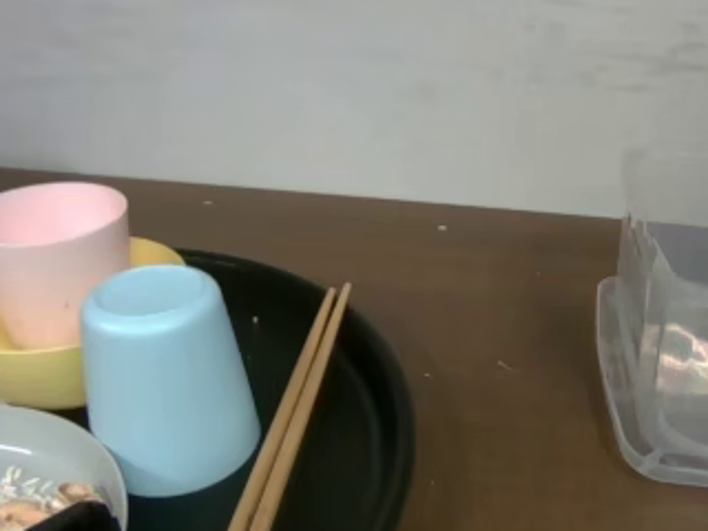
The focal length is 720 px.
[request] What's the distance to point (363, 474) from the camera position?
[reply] 33.9 centimeters
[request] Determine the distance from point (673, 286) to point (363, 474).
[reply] 16.6 centimeters
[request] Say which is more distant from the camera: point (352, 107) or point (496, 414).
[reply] point (352, 107)
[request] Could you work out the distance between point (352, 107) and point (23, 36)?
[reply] 28.2 centimeters
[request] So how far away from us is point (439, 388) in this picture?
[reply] 40.0 centimeters
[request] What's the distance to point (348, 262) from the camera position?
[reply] 53.8 centimeters
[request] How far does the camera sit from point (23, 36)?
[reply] 64.4 centimeters
